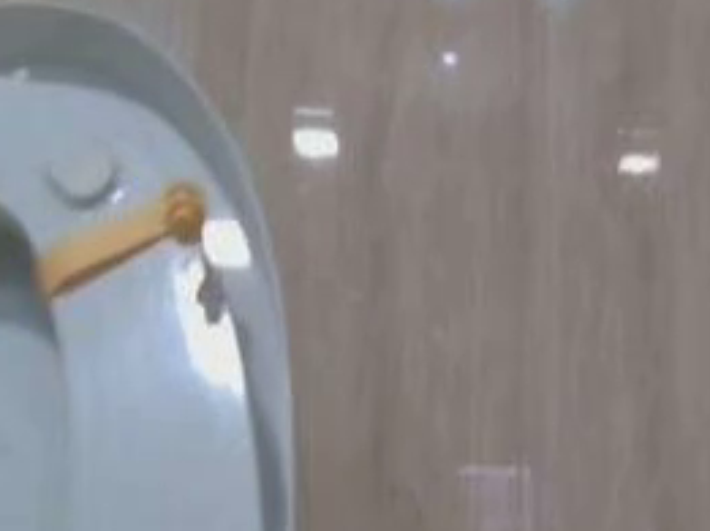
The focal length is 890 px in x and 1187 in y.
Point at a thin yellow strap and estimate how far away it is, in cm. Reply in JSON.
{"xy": [118, 240], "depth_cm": 40.8}
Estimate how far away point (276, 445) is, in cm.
36.7
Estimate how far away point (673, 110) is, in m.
0.738
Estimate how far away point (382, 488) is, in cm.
68.2
